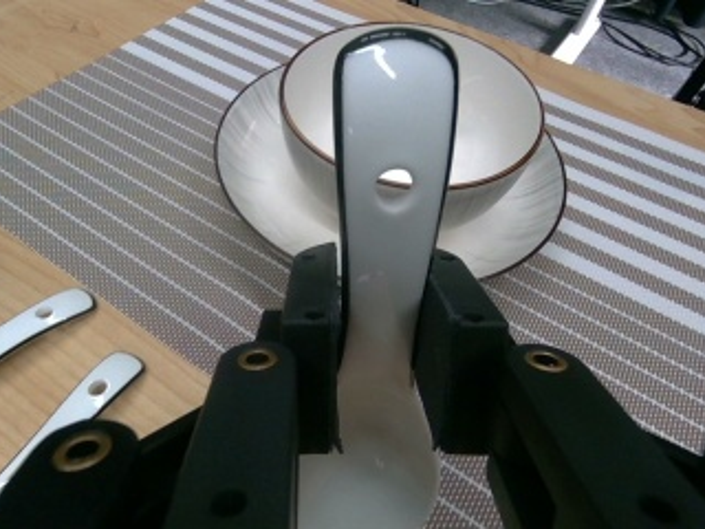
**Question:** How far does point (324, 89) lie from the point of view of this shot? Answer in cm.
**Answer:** 22.4 cm

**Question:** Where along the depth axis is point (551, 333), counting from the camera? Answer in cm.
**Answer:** 23.2 cm

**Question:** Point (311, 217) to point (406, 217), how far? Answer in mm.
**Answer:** 171 mm

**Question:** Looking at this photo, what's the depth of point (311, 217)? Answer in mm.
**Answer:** 252 mm

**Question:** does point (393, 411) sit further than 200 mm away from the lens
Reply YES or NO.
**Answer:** NO

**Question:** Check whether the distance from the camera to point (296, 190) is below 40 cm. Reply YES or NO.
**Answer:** YES

